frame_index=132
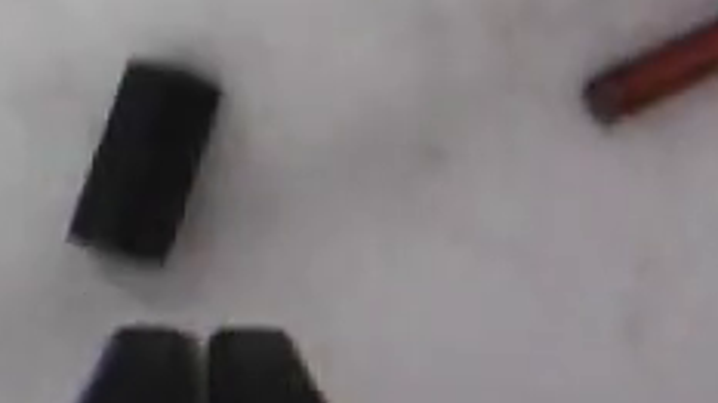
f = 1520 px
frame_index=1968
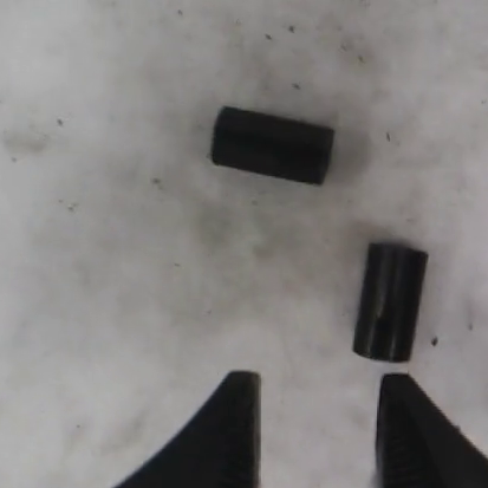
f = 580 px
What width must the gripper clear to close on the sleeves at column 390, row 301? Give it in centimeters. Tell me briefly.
Probably around 1.7 cm.
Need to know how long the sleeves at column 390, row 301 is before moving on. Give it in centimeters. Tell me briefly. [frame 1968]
That's around 3.4 cm.
